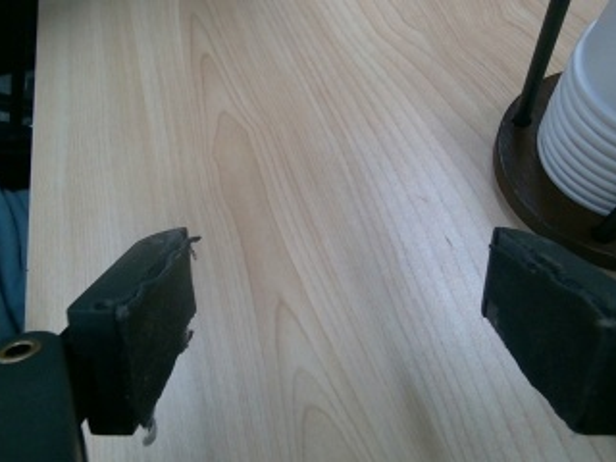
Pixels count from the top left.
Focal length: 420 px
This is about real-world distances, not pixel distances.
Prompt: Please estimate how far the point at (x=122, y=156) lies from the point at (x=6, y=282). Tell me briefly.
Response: I get 9.5 centimetres.

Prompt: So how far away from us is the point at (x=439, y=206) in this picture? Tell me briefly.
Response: The point at (x=439, y=206) sits about 19.7 centimetres away.

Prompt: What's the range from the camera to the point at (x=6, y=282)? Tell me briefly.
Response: 23.3 centimetres.

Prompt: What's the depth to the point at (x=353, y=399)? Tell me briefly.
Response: Around 16.4 centimetres.

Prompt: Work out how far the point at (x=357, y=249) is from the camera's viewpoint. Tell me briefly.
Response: 19.5 centimetres from the camera.

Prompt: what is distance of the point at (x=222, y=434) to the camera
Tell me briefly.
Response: 16.7 centimetres from the camera.

